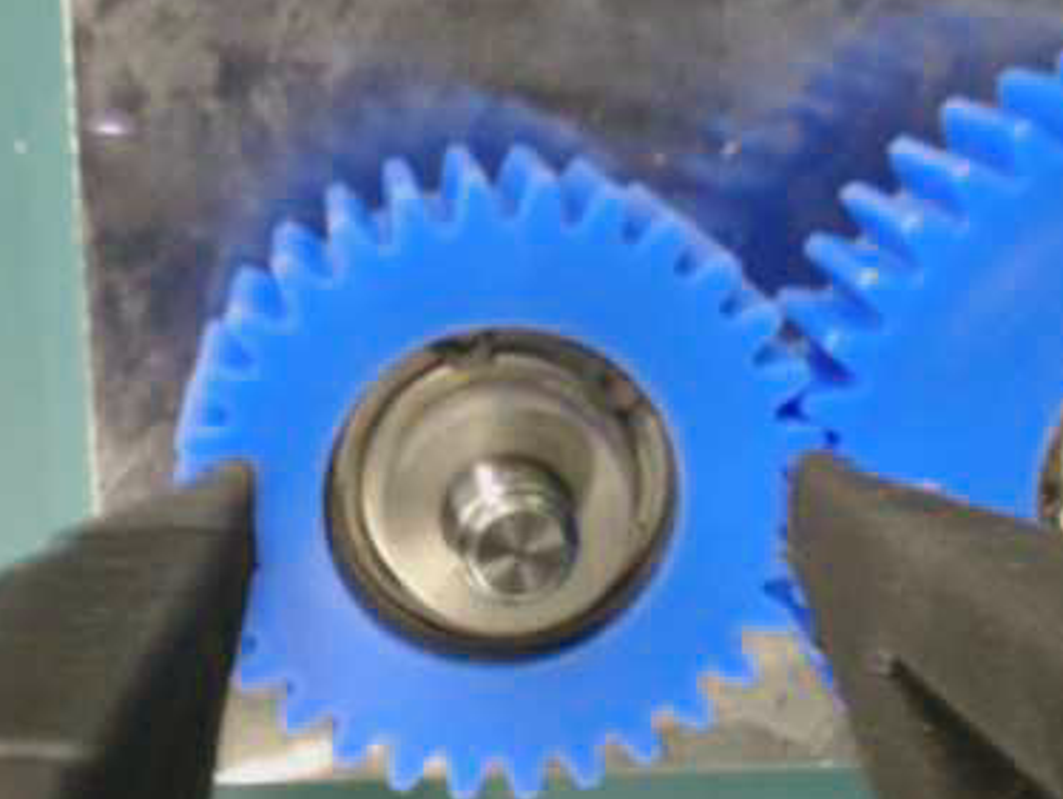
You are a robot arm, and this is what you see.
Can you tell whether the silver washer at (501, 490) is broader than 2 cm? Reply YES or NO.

YES

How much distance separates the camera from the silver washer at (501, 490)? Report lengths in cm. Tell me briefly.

I'd estimate 17.2 cm.

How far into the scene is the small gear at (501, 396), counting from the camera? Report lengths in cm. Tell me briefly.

Close to 18.0 cm.

